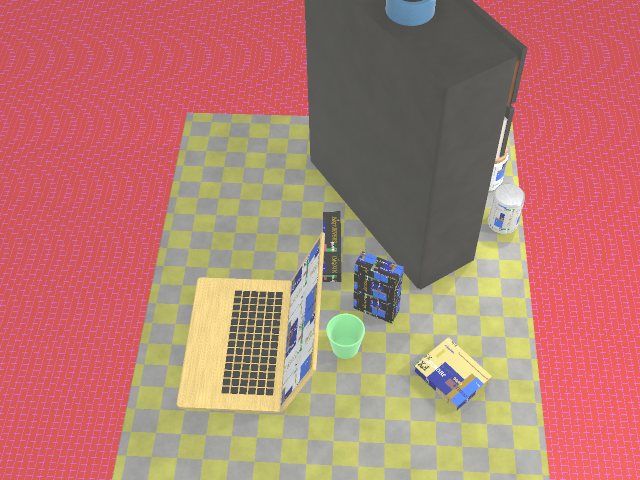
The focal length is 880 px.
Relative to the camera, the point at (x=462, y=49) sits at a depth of 5.2 ft.
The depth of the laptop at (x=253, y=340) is 6.4 ft.
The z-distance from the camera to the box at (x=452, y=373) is 6.2 ft.
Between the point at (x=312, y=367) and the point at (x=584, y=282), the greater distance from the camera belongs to the point at (x=584, y=282).
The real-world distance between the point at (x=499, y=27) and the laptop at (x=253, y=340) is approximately 2.8 ft.
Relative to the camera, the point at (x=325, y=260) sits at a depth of 6.7 ft.
